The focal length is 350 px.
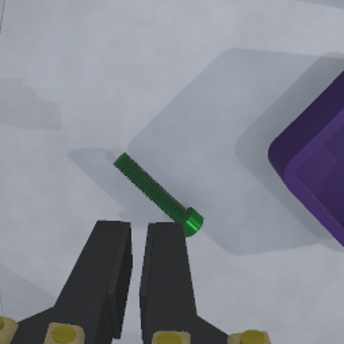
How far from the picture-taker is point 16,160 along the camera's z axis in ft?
0.769

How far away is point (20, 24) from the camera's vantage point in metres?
0.200

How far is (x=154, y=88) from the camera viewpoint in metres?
0.213

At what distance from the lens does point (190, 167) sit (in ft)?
0.762

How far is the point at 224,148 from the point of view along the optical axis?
22.7 centimetres

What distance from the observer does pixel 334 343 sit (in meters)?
0.301

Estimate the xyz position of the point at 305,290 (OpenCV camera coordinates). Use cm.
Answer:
(11.0, 10.4, 27.2)

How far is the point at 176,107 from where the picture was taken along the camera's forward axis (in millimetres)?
218

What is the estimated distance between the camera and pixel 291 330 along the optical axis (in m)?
0.291

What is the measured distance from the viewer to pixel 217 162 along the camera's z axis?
23.0 cm
